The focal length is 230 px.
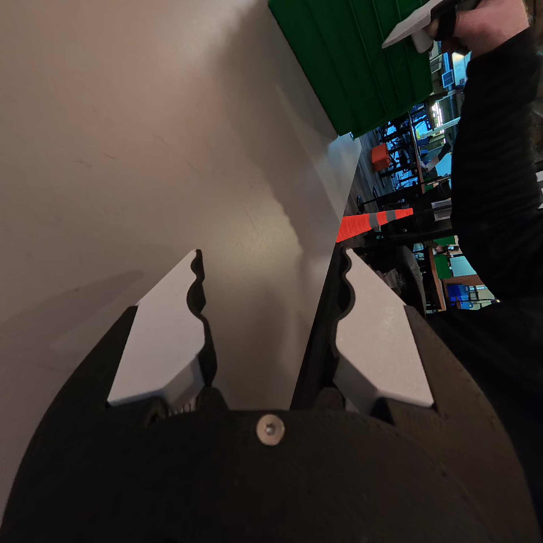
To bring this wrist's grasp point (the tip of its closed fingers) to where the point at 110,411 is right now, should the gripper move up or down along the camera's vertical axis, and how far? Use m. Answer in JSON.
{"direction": "down", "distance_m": 0.050}

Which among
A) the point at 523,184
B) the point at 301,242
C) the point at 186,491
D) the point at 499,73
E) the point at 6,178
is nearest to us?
the point at 186,491

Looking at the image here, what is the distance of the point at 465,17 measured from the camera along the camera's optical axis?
0.324 metres

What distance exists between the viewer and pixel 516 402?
0.838 ft

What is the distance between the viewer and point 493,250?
16.91 inches

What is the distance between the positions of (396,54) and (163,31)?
38.8 cm

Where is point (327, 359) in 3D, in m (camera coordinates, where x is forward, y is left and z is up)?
(0.309, -0.076, -0.120)

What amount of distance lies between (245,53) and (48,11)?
0.216m

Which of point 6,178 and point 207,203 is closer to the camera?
point 6,178

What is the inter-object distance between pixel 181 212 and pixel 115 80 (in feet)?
0.297

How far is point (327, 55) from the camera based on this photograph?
394 mm

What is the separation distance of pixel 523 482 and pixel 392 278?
14.125 ft

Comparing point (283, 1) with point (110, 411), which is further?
point (283, 1)

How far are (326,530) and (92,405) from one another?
58 mm

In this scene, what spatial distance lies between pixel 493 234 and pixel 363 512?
57.2 cm

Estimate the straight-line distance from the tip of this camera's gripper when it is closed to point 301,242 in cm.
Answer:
16.2

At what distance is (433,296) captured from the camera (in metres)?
2.585

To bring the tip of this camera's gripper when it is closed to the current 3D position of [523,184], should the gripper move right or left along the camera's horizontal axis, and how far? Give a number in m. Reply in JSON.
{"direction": "right", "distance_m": 0.425}

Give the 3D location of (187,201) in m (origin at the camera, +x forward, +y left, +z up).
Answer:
(0.176, 0.065, 0.054)

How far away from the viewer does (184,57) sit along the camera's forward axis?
7.84 inches

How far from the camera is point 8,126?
10.6cm

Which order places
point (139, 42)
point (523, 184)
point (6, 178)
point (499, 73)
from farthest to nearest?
point (523, 184) → point (499, 73) → point (139, 42) → point (6, 178)

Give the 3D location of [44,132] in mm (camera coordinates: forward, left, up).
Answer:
(116, 116, 71)

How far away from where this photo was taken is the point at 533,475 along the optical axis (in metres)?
0.217

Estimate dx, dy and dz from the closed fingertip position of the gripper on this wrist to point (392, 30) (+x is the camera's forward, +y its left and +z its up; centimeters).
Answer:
(19.5, -18.5, 35.1)

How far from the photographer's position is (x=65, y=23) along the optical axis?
0.431ft
